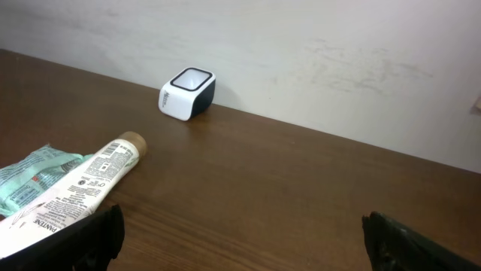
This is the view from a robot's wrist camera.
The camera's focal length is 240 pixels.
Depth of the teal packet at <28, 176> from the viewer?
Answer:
around 0.270 m
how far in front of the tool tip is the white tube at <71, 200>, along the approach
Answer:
around 0.138 m
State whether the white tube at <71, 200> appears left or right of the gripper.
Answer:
left
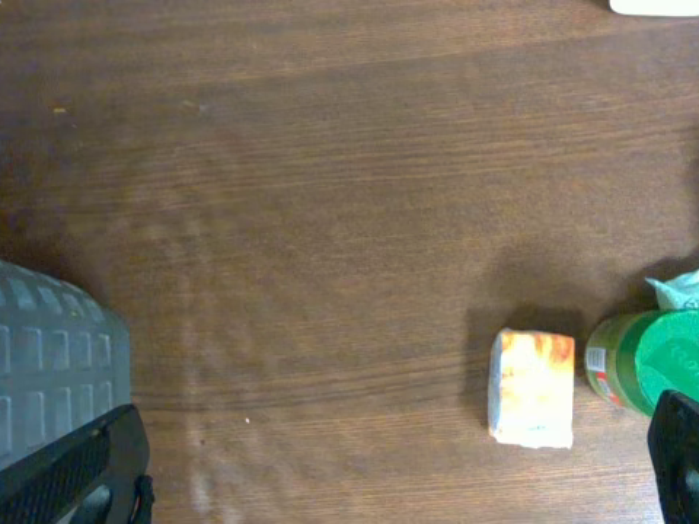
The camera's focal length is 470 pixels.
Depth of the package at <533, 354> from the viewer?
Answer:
around 0.321 m
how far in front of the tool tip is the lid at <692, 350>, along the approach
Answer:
around 0.146 m
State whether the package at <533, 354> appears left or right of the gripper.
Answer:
right
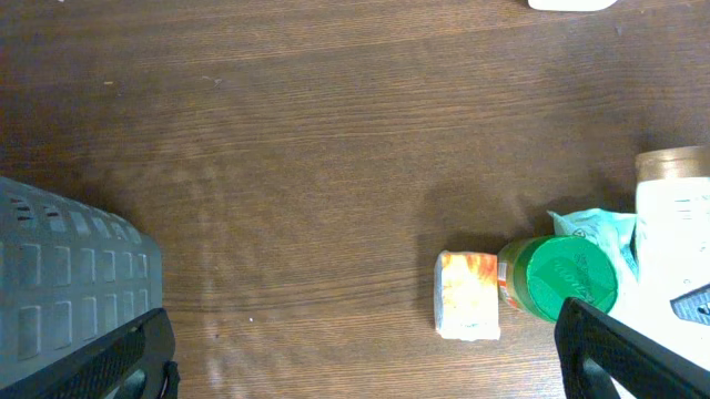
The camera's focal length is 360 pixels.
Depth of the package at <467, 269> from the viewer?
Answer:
around 0.320 m
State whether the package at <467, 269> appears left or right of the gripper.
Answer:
right
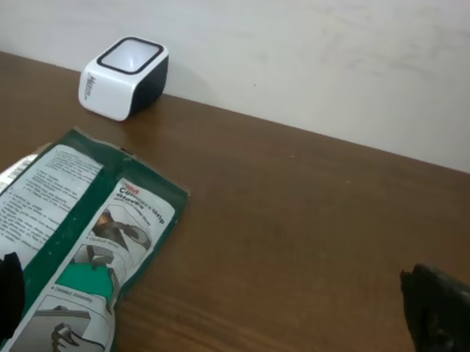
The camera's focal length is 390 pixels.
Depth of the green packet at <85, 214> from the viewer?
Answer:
around 0.311 m
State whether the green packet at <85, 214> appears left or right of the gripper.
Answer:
left
